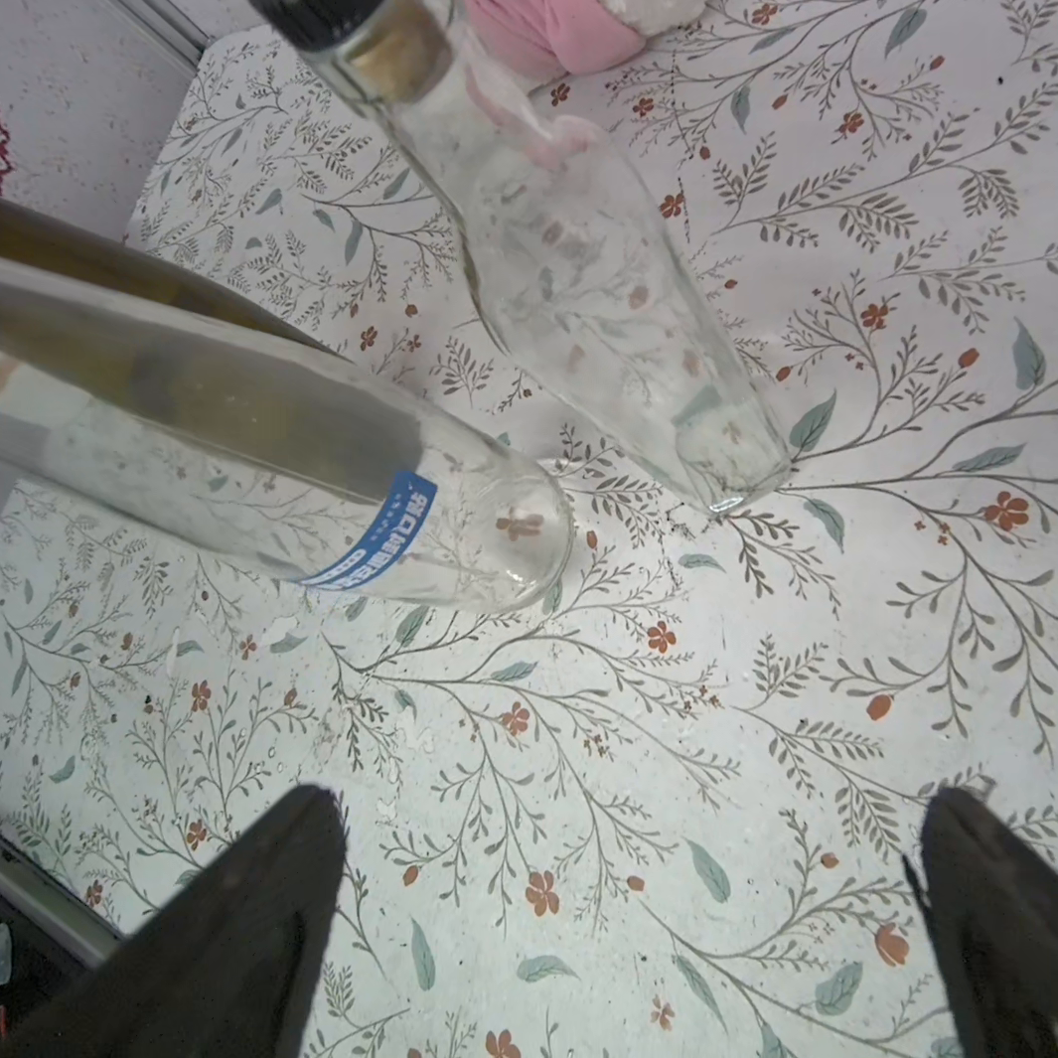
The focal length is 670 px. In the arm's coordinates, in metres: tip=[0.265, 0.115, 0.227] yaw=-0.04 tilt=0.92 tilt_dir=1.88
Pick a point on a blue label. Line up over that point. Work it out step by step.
Blue label: pixel (383, 532)
Going straight down, the gripper lands at: (844, 773)
Error right in the picture ≈ -0.129 m
Error up in the picture ≈ 0.073 m
Picture right, in the arm's axes = (cos(yaw), sin(yaw)) = (cos(-0.04), sin(-0.04)) = (0.999, -0.040)
Picture up, in the arm's axes = (-sin(yaw), cos(yaw)) = (0.040, 0.999)
Move = error right · picture right + error up · picture up = -0.129 · (0.999, -0.040) + 0.073 · (0.040, 0.999) = (-0.126, 0.078) m
New position = tip + move = (0.265, 0.115) + (-0.126, 0.078) = (0.139, 0.193) m
Length of the move = √((-0.126)² + 0.078²) = 0.148 m
Already lined up (within 0.02 m)? 0.148 ≥ 0.02, so no
